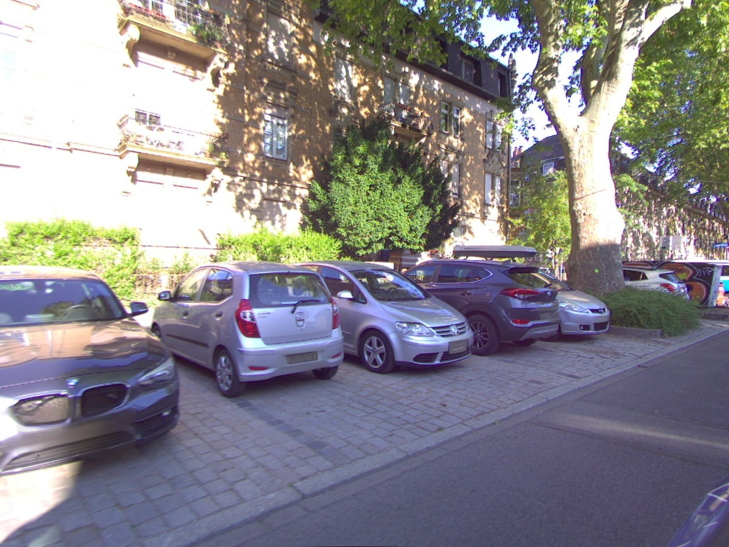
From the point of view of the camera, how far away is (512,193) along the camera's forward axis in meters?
31.7

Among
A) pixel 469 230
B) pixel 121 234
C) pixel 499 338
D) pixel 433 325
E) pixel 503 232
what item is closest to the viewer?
pixel 433 325

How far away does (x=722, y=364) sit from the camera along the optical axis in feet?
24.6

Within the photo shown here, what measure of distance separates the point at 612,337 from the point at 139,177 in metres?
14.6

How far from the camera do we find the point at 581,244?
1283 cm

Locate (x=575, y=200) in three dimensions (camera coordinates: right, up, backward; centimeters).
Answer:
(597, 198, -1288)

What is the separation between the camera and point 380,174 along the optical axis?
16.8 meters

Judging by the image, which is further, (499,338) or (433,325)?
(499,338)

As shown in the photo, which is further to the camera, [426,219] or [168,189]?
[426,219]

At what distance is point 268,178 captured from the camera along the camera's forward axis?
18.5 metres

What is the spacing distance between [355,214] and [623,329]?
375 inches

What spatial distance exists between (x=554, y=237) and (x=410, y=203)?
13307mm

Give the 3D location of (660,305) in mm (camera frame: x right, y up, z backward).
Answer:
(6851, -708, -10578)

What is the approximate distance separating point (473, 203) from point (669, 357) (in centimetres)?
2080

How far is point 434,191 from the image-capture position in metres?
18.6

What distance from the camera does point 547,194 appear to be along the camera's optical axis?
29.3 meters

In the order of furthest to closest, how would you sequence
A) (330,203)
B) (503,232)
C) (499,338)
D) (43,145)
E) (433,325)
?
(503,232), (330,203), (43,145), (499,338), (433,325)

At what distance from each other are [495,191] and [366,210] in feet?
51.9

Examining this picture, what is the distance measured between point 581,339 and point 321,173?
1381cm

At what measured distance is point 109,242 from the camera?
11744mm

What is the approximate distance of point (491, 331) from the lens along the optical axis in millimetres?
7787

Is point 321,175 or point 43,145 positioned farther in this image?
point 321,175

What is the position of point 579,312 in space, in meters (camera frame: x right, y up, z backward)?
(4.42, -0.76, -9.36)
